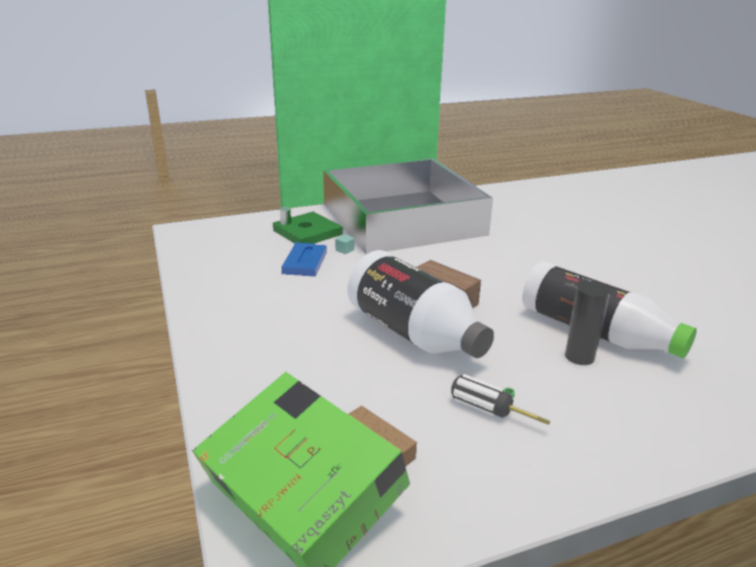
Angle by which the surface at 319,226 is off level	1 degree
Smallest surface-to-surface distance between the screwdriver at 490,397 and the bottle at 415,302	2 cm
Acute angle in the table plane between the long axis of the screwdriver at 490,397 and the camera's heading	57 degrees
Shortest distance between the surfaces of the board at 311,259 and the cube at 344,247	1 cm
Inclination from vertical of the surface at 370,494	1 degree
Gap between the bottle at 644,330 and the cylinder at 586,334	1 cm
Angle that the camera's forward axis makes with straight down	61 degrees
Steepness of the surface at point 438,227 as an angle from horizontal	90 degrees
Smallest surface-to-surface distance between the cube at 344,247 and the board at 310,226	3 cm
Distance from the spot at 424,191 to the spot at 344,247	25 cm
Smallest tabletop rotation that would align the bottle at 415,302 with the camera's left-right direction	49 degrees
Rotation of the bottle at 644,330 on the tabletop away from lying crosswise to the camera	43 degrees
